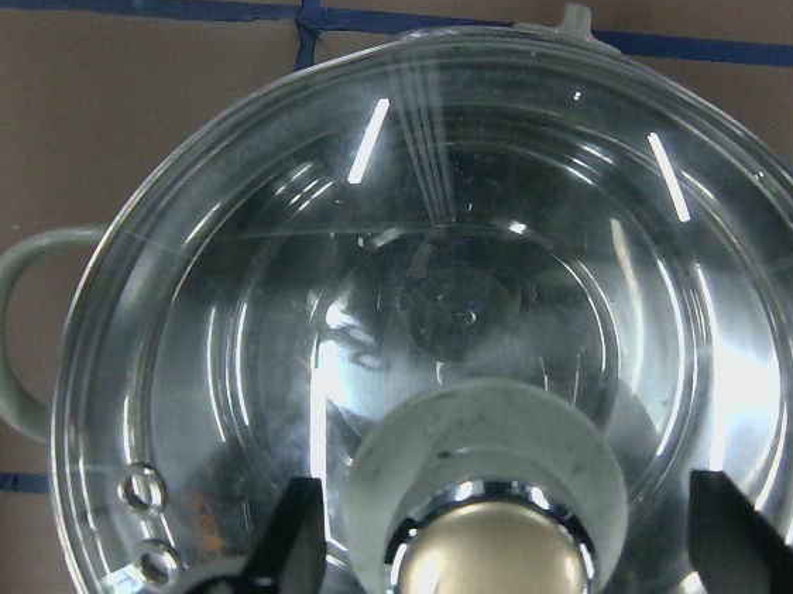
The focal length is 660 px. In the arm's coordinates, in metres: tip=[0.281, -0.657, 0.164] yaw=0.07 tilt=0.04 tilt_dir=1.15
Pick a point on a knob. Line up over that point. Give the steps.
Knob: at (487, 543)
Going straight down, the gripper lands at: (503, 493)
Offset right in the image ≈ -0.006 m
Offset up in the image ≈ 0.004 m
Image right, in the arm's axes = (cos(yaw), sin(yaw)) = (cos(0.07), sin(0.07)) = (0.998, 0.070)
Image up, in the arm's axes = (-sin(yaw), cos(yaw)) = (-0.070, 0.998)
Move = offset right × image right + offset up × image up = -0.006 × (0.998, 0.070) + 0.004 × (-0.070, 0.998) = (-0.006, 0.004) m
Goal = tip + move = (0.281, -0.657) + (-0.006, 0.004) = (0.275, -0.653) m
Length of the move = √((-0.006)² + 0.004²) = 0.007 m
Lined up already (within 0.02 m)? 0.007 < 0.02, so yes
